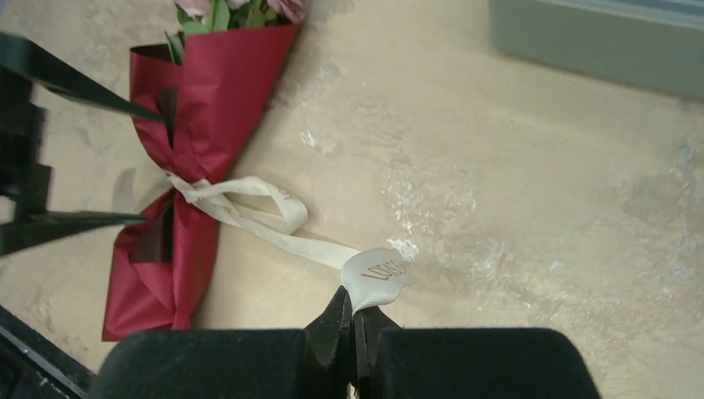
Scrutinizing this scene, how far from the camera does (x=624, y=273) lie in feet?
0.989

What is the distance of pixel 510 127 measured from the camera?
344 mm

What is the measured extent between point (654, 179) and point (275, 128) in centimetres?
37.2

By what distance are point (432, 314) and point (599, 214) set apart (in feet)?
0.566

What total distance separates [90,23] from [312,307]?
0.535 m

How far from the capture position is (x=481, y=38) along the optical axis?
1.195ft

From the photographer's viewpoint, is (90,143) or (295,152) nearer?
(295,152)

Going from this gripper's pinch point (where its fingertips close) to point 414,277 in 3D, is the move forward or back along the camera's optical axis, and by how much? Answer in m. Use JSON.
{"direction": "forward", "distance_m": 0.202}

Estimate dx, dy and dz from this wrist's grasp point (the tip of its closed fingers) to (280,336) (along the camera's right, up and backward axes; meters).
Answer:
(-0.006, 0.022, 0.108)

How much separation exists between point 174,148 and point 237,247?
0.125 metres

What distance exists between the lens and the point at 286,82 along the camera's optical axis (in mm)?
420

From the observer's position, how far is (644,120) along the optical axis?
31.3 cm

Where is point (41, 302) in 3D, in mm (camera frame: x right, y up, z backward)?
(-422, -132, -474)

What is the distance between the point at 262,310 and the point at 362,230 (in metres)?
0.139

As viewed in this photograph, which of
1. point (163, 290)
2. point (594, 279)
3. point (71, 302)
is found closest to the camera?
point (594, 279)

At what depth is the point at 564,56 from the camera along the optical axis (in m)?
0.310

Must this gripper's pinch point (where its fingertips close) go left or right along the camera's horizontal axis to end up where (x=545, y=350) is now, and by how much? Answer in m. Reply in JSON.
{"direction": "right", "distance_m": 0.019}

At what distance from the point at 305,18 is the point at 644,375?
0.482m

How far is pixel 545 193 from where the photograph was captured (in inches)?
12.89

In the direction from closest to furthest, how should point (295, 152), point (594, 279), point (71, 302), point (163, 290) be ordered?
point (594, 279) → point (163, 290) → point (295, 152) → point (71, 302)

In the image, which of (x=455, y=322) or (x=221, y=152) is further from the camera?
(x=221, y=152)

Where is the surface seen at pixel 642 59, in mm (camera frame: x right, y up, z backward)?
(218, 111, -273)

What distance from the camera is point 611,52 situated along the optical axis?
27.8 centimetres

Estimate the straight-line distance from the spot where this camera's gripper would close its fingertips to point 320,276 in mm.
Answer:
234

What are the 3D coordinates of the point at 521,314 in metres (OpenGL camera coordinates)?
(0.145, -0.098, -0.318)

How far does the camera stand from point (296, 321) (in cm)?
37.5

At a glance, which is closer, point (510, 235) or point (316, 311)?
point (510, 235)
